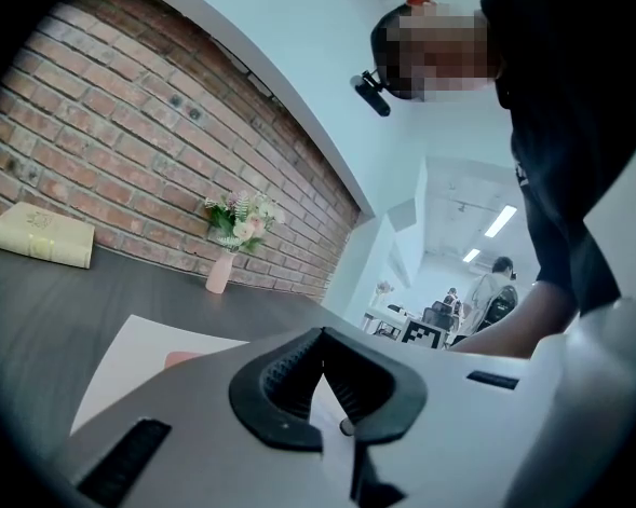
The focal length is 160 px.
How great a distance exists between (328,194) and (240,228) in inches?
24.63

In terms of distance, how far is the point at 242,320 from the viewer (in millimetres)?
370

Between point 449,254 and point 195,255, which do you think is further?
point 449,254

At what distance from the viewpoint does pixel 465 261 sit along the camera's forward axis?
11.975 ft

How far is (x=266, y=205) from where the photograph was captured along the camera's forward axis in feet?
1.268

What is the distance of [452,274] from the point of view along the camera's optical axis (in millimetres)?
3788

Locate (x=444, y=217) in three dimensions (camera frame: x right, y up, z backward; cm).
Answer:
(277.5, 80.8, -299.2)

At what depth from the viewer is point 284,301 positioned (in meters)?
0.650

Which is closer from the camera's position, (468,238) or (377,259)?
(377,259)

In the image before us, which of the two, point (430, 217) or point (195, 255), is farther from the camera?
point (430, 217)

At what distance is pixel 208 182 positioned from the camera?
42.4 cm

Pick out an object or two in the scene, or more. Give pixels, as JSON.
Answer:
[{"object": "book", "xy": [43, 234]}, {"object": "folder", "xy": [140, 347]}]

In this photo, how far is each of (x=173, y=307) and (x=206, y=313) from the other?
7.6 centimetres

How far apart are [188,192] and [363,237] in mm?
992

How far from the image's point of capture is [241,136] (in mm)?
441

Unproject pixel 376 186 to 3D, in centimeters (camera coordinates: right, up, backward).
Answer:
(37.2, 43.7, -96.2)

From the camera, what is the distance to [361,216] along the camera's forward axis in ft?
3.770

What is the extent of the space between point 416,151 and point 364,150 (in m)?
0.636
